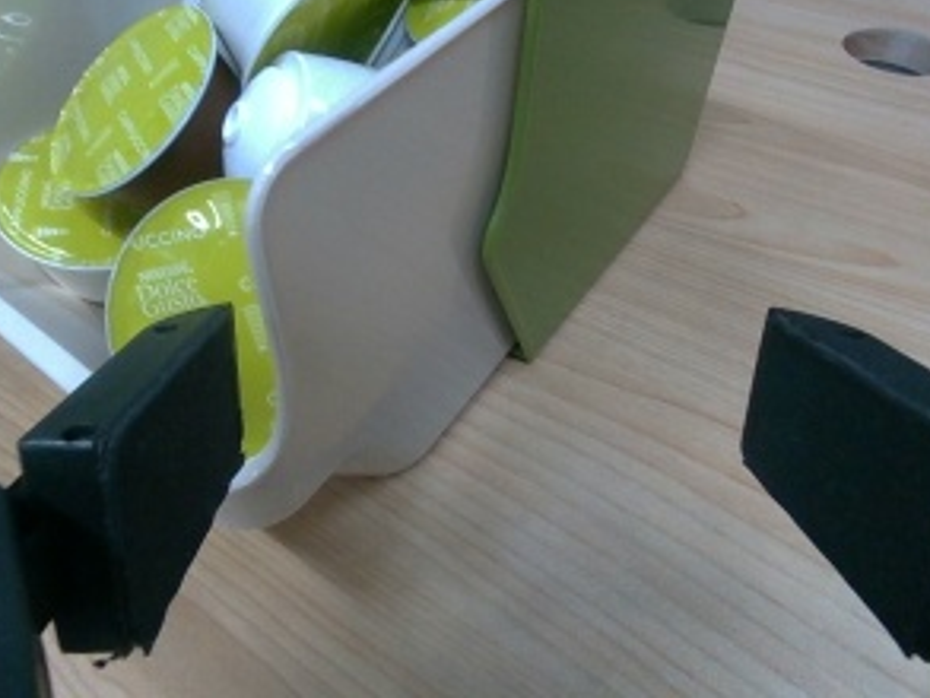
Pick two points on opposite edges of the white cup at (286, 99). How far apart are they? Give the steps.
Actual size ≈ 3.1 cm
Endpoints: (222, 152), (335, 60)
Size in pixels = √((335 − 222)² + (152 − 60)²) = 146 px
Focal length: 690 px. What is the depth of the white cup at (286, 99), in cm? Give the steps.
Distance from the camera = focal length × actual size / size in pixels = 690 × 3.1 / 146 = 14.7 cm
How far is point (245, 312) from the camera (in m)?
0.128
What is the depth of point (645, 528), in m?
0.170
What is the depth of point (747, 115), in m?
0.298
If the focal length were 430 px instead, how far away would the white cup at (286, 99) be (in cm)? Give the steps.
Distance from the camera = focal length × actual size / size in pixels = 430 × 3.1 / 146 = 9.1 cm
